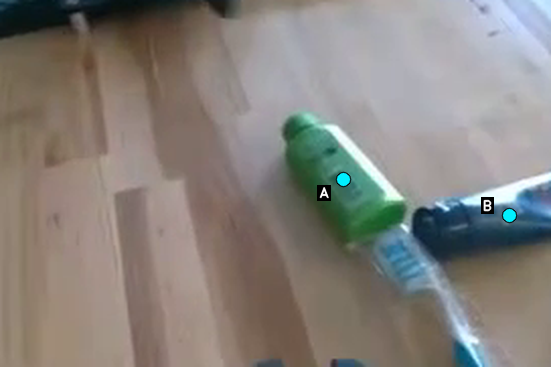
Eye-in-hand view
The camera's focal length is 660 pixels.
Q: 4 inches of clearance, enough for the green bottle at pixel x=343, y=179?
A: Yes
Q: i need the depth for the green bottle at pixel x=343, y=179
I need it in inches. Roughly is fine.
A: The camera is 14 inches from the green bottle at pixel x=343, y=179.
